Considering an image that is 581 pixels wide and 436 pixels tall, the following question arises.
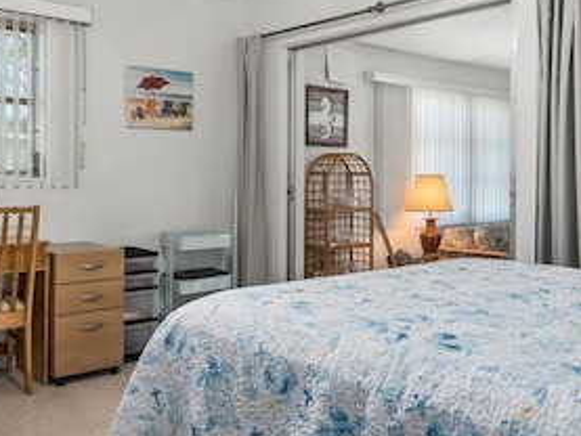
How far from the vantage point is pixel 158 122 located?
4574 mm

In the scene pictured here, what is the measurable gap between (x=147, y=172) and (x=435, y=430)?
356 cm

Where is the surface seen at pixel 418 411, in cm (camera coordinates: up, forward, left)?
(-36, 130, -24)

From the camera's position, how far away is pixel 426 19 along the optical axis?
3778mm

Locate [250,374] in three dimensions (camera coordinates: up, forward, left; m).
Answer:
(-0.37, 1.66, 0.10)

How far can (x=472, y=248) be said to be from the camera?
6.52 m

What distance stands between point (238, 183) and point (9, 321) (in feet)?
6.46

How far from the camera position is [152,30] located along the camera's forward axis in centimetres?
452

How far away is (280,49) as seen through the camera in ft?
15.5

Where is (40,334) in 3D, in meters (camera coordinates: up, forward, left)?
(-0.64, 3.77, 1.40)

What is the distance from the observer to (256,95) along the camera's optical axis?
15.6ft

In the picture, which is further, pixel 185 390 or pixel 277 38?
pixel 277 38

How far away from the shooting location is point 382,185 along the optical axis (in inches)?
259

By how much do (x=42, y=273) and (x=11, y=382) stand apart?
0.61 meters

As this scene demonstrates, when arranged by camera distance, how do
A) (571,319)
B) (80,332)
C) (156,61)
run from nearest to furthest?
(571,319)
(80,332)
(156,61)

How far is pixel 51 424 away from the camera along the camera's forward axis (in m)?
3.12

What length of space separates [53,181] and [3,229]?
789 mm

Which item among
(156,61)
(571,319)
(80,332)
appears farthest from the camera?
(156,61)

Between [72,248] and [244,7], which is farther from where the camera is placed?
[244,7]

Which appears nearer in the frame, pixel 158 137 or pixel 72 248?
pixel 72 248

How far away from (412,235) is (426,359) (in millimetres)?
5544

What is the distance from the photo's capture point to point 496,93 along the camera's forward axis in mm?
7610

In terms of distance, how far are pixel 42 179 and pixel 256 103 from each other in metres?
1.56
